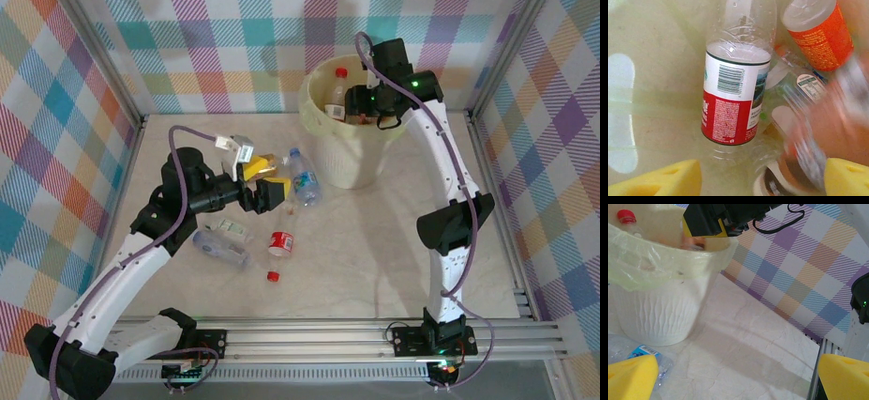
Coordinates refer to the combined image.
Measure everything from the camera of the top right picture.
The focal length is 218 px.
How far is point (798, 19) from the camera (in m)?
0.22
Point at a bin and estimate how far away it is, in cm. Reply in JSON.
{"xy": [639, 38], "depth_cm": 16.8}
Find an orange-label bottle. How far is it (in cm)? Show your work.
Position in the image: (816, 29)
Opposite edges: (794, 41), (845, 20)
Size in pixels = √((845 − 794)² + (41 − 20)²) = 55 px
True size ≈ 5.6 cm
Depth = focal length × true size / size in pixels = 218 × 5.6 / 55 = 22.2 cm
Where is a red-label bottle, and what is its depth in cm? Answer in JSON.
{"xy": [733, 98], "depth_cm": 19.8}
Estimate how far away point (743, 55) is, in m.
0.19
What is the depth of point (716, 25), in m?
0.20
